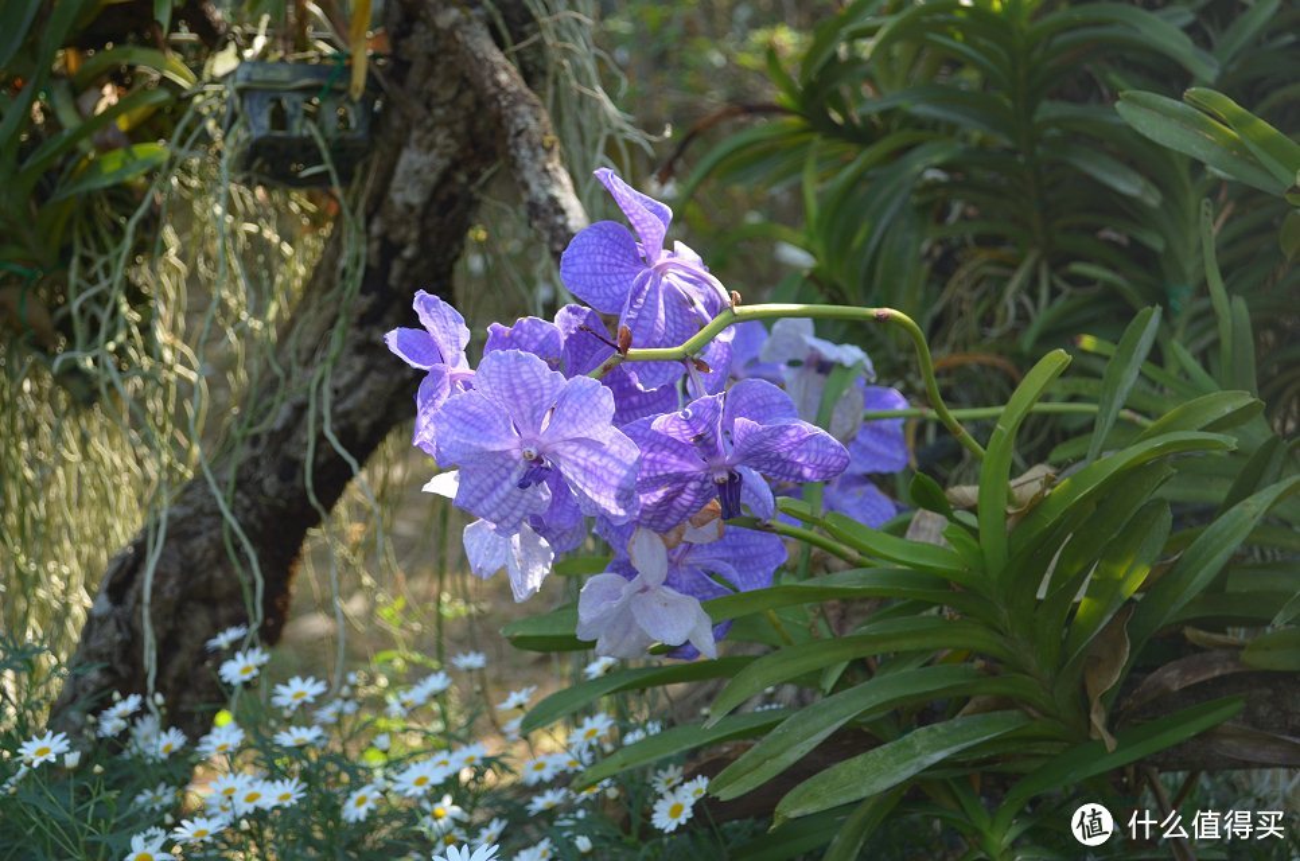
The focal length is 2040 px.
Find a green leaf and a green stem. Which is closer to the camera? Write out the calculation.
Green leaf: at (849, 710), depth ≈ 100.3 cm
Green stem: at (806, 312), depth ≈ 87.9 cm
Comparison: 87.9 < 100.3
Answer: green stem
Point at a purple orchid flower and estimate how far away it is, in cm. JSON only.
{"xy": [727, 455], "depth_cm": 89.3}
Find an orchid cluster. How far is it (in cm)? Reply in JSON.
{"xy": [641, 432], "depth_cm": 88.0}
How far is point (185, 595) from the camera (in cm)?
141.3
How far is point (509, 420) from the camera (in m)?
0.85
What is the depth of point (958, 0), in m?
1.38
